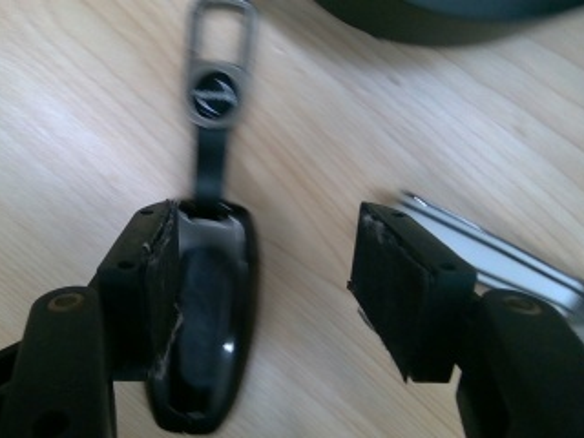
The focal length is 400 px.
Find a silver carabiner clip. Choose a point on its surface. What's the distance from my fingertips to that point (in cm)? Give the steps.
Where the fingertips would meet: pixel (266, 242), depth ≈ 11.2 cm
Silver carabiner clip: pixel (218, 77), depth ≈ 13.0 cm
Forward = object depth − fingertip depth = 13.0 − 11.2 = 1.8 cm
Right of the fingertips ≈ -1.4 cm
Down from the fingertips ≈ -5.3 cm
Distance = √(forward² + right² + down²) = √(1.8² + (-1.4)² + (-5.3)²) = 5.8 cm
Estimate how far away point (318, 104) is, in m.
0.137
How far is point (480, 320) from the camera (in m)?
0.068
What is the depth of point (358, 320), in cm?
15.0
